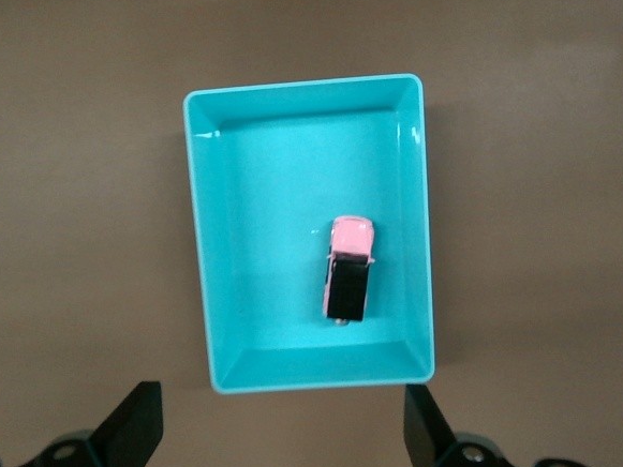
The depth of point <136, 210> is 0.536m.
Of the two, the cyan bin at <302, 84> and the pink jeep toy at <349, 267>, the farther is the pink jeep toy.
Of the pair point <458, 243> and point <114, 428>, the one farther out is point <458, 243>.
From where the picture was taken, point <361, 117> is about 0.520m away.
Between the cyan bin at <302, 84> and point <361, 117>, the distance is 0.127m.
